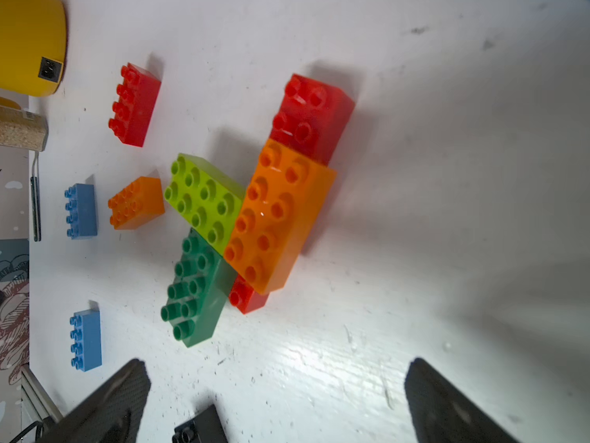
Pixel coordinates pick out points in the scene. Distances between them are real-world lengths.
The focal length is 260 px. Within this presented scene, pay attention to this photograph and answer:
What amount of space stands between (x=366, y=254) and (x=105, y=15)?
40.3cm

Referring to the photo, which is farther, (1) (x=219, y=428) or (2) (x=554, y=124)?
(1) (x=219, y=428)

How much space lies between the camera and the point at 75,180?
0.366 meters

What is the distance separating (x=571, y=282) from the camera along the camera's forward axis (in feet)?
0.328

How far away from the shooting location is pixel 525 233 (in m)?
0.106

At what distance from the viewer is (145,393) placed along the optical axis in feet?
0.305

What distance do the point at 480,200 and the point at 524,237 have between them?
0.019 m

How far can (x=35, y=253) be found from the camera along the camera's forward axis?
19.43 inches

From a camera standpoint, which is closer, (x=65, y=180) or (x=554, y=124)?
(x=554, y=124)

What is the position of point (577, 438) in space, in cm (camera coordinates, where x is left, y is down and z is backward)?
(-9.8, 7.1, -10.0)

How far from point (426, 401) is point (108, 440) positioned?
9.9cm

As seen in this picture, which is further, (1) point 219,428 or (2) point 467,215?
(1) point 219,428

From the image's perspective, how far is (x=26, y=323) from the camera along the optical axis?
1.848ft

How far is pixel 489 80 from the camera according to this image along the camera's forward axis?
11.2cm

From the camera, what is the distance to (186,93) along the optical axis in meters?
0.218

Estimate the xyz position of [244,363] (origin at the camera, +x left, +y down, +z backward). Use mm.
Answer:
(37, 94, -185)

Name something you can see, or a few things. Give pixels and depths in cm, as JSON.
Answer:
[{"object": "bricks", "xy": [282, 210], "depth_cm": 12.0}, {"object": "white worktop", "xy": [472, 112], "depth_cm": 11.5}]

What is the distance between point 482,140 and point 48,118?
62.6cm
